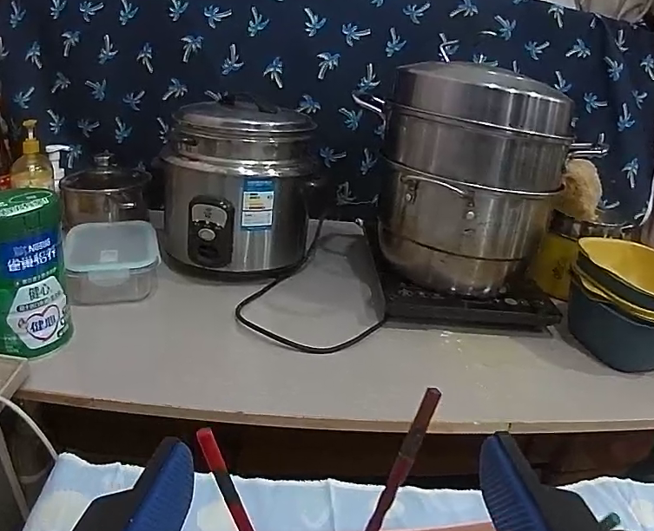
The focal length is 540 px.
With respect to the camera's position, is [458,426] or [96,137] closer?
[458,426]

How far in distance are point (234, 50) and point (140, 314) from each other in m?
0.550

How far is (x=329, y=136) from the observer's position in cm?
105.4

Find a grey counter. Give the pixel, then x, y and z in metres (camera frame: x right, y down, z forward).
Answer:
[419,371], at (0.118, 0.134, 0.661)

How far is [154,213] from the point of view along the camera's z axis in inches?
40.80

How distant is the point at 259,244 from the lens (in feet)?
2.695

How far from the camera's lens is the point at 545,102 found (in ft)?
2.164

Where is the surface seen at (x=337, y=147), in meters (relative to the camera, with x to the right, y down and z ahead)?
(0.021, -0.241, 1.066)

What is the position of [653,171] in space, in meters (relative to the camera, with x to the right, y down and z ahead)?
(0.684, -0.209, 0.963)

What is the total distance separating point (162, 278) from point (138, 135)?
38.9 cm

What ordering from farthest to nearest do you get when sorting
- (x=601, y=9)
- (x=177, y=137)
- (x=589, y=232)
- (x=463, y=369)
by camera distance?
(x=601, y=9) > (x=589, y=232) > (x=177, y=137) > (x=463, y=369)

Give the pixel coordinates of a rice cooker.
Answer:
[237,198]

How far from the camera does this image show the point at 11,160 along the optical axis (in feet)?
2.884

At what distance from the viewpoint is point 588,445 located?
760 millimetres

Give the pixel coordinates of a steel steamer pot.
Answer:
(472, 180)

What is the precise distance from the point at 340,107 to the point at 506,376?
61.7cm

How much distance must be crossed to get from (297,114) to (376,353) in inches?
16.23

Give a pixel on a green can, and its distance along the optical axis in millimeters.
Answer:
(20, 276), 544 millimeters

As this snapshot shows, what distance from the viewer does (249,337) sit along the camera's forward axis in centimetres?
69.8

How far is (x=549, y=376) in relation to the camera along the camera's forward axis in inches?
26.67

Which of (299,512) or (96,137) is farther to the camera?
(96,137)
